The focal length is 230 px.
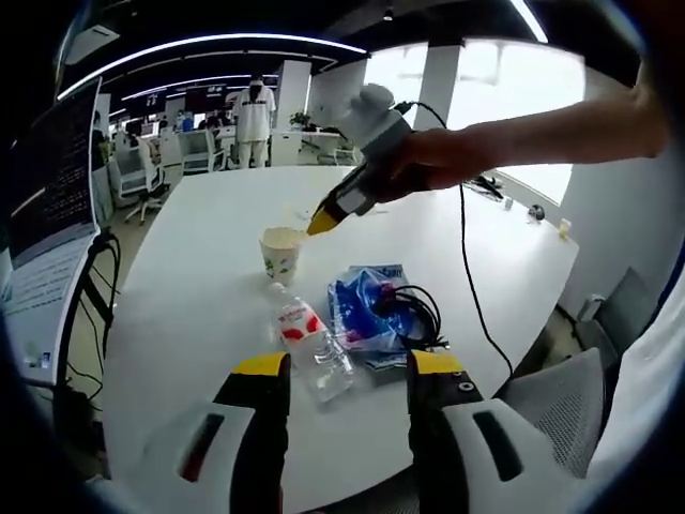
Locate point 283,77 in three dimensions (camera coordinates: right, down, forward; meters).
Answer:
(-1.635, -4.396, 4.133)

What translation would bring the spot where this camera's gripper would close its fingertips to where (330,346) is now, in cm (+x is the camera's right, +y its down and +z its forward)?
(-1.9, 5.3, 11.6)

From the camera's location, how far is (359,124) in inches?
8.50

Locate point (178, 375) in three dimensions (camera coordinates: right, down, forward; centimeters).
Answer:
(-22.0, 15.4, 19.6)

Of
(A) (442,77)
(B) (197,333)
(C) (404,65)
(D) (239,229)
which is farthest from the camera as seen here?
(C) (404,65)

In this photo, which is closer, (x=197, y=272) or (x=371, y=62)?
(x=197, y=272)

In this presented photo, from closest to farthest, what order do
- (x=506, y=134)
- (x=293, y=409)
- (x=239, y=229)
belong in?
(x=506, y=134) → (x=293, y=409) → (x=239, y=229)

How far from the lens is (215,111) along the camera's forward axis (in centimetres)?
222.5

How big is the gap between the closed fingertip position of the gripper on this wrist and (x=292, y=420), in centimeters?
16.2

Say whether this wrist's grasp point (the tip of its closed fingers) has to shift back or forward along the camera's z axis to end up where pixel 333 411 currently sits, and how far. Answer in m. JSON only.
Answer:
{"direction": "forward", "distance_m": 0.088}

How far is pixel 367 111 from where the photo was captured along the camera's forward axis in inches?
8.08

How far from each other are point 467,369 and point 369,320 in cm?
17.2

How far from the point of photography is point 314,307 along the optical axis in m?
0.343

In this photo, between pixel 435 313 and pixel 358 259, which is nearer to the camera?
pixel 435 313

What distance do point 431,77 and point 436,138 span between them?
3461 mm

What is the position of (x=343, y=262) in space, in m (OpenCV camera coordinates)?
(-0.012, 0.015, 0.450)

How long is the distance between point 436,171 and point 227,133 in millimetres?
3198

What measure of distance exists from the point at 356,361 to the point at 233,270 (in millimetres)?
272

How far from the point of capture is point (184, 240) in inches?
16.93

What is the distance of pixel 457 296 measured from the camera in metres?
0.414

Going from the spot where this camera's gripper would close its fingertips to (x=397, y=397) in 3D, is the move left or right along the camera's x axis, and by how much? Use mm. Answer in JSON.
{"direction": "right", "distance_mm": 63}

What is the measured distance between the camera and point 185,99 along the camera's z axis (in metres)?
1.868

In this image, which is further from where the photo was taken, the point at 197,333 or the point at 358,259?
the point at 358,259

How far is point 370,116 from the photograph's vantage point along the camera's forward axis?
0.686 ft

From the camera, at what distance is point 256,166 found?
261.0 centimetres

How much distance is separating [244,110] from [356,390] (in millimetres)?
2885

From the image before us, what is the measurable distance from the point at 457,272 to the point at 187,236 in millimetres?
652
